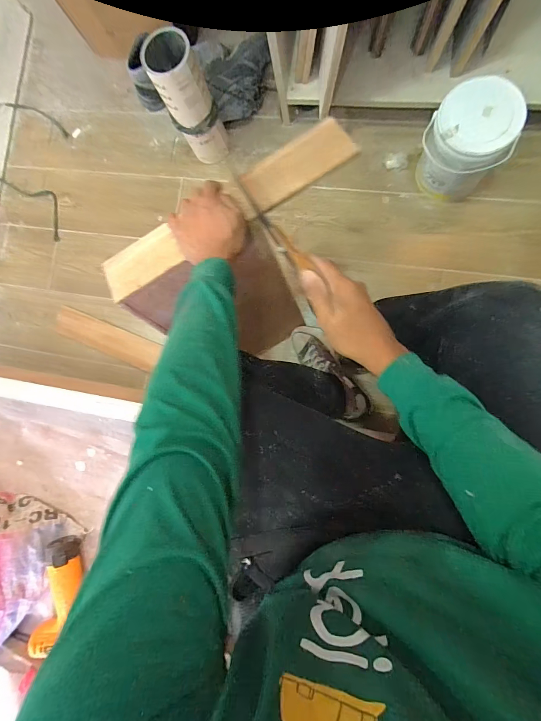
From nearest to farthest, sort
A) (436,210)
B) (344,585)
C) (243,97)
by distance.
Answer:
(344,585)
(436,210)
(243,97)

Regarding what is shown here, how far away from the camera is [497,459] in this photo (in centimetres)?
33.0

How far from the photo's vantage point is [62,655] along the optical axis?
0.192 m

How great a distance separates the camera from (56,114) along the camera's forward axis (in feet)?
3.897

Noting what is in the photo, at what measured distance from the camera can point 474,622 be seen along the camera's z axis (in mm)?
264

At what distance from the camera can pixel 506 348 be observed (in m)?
0.452

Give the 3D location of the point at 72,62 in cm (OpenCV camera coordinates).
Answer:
(-71.1, -107.3, 122.1)

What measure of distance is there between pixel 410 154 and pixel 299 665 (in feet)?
3.780

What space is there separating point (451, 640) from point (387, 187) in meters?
1.041

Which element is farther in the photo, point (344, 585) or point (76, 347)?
point (76, 347)

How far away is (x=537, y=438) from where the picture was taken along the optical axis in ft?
1.414

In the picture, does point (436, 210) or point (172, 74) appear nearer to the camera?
point (172, 74)

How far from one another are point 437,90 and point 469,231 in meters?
0.367

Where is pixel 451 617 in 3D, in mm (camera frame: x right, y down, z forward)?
(146, 207, 273)

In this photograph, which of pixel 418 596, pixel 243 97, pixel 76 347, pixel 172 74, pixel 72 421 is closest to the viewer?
pixel 418 596

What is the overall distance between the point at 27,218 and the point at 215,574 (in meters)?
1.384

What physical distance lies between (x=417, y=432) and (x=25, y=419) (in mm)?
746

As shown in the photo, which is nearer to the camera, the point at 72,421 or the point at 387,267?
the point at 72,421

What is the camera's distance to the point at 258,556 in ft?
1.471

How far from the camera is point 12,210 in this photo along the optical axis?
1.188m

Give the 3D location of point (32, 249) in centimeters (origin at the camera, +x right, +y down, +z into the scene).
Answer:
(-81.3, -37.9, 115.9)

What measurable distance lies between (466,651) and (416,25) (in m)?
1.195

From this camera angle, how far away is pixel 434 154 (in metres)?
0.793
